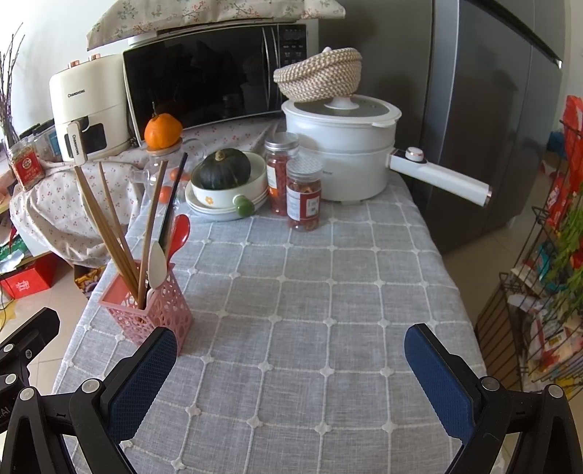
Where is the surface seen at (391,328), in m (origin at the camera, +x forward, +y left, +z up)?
(0.311, -0.132, -0.112)

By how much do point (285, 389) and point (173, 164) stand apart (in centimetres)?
48.5

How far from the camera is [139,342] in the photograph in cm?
27.7

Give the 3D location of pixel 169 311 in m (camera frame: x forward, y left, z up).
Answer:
(0.271, 0.142, -0.079)

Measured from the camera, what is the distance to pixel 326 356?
0.289m

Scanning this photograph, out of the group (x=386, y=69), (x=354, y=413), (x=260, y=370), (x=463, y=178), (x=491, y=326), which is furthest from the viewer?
(x=386, y=69)

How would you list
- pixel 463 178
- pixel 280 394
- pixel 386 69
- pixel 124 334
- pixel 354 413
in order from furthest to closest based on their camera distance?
pixel 386 69 > pixel 463 178 > pixel 124 334 > pixel 280 394 > pixel 354 413

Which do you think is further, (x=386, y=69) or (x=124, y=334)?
(x=386, y=69)

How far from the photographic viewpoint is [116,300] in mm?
254

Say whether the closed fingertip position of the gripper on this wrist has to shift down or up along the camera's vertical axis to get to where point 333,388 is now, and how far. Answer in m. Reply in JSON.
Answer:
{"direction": "down", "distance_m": 0.126}

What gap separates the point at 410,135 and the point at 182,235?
0.601 m

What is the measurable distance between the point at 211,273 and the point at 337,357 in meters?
0.225

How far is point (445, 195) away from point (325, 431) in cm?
64.5

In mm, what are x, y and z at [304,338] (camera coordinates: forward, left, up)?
(309, -17, -118)

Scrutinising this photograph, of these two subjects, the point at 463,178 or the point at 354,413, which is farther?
the point at 463,178

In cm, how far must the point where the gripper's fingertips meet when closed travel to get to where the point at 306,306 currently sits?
22.4

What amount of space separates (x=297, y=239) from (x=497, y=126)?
2.301ft

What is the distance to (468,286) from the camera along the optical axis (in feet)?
2.427

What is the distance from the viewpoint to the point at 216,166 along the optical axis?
1.464ft

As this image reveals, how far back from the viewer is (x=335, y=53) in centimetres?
36.4

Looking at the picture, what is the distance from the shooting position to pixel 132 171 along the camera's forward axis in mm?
565

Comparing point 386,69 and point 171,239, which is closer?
point 171,239

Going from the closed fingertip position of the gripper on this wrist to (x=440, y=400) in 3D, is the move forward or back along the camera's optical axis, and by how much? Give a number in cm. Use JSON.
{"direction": "back", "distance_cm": 6.0}

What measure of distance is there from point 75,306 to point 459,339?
1.073 m

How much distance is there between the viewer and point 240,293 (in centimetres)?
36.4

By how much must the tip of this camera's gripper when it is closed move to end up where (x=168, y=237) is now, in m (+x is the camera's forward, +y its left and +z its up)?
(0.126, 0.132, 0.043)

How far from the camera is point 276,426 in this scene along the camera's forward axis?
224 mm
